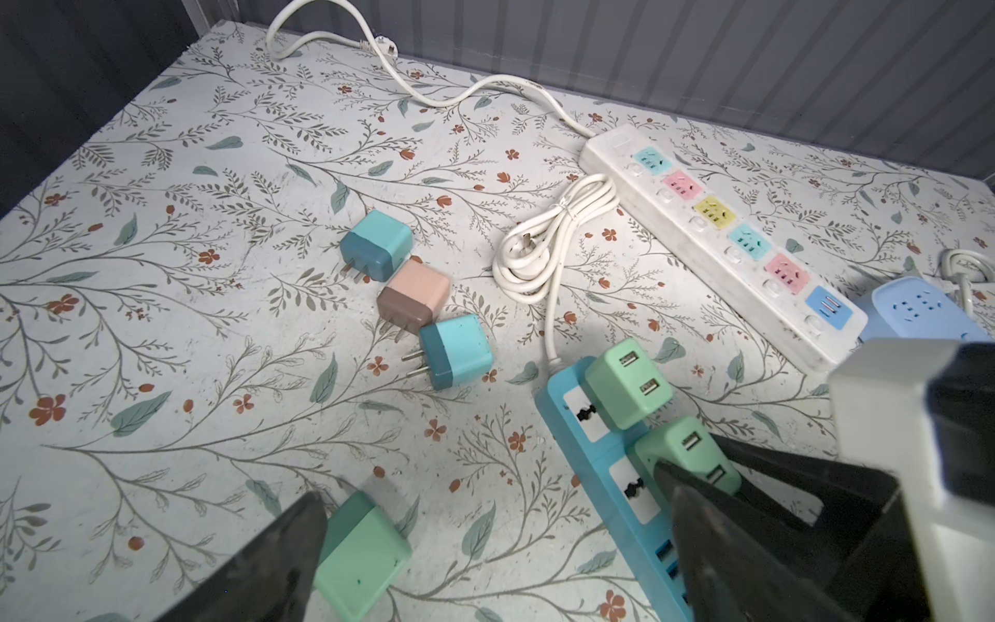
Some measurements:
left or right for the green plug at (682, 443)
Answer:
right
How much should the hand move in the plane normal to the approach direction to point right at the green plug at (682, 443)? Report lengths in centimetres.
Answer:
9.9 right, 5.3 down
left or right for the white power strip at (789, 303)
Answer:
right
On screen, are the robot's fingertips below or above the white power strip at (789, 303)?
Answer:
below
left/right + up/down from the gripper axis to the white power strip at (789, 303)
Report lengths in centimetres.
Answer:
26.0 right, 4.5 down
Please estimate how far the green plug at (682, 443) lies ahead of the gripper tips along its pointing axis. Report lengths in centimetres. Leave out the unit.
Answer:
7.3
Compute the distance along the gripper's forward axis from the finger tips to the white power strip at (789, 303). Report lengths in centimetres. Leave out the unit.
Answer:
21.3
